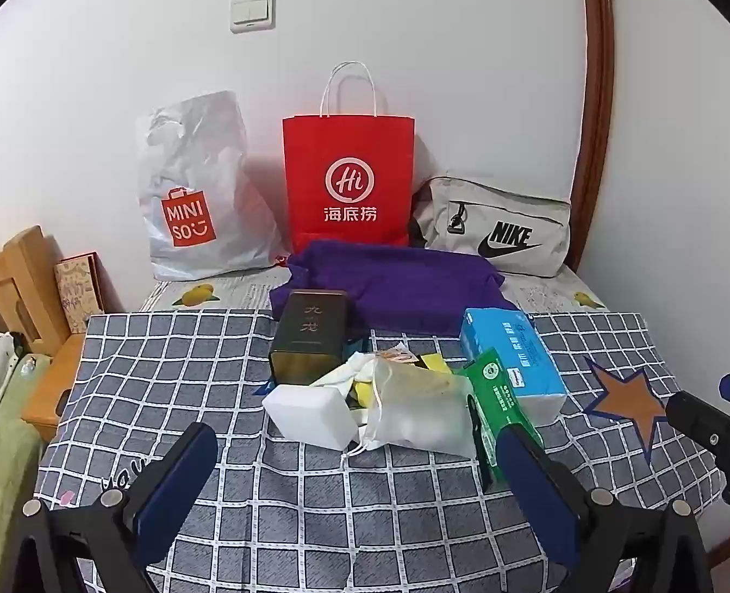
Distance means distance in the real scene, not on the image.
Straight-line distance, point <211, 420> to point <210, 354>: 4.3 inches.
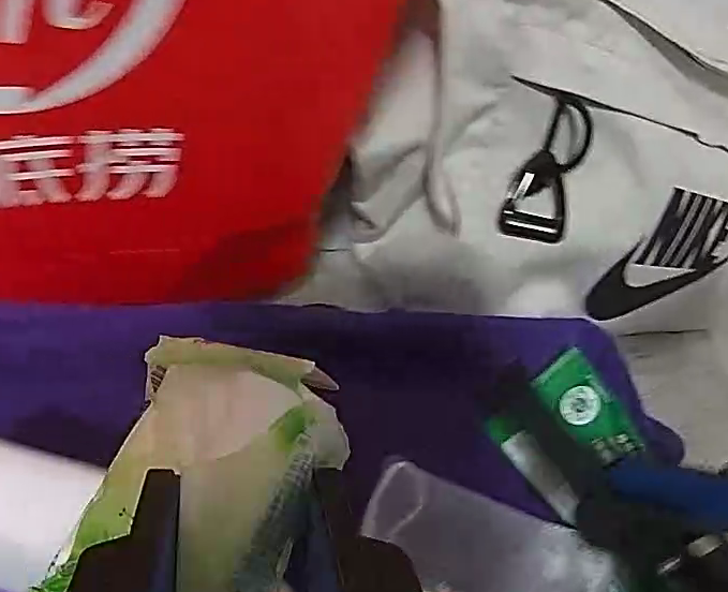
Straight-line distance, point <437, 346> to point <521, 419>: 2.1 inches.
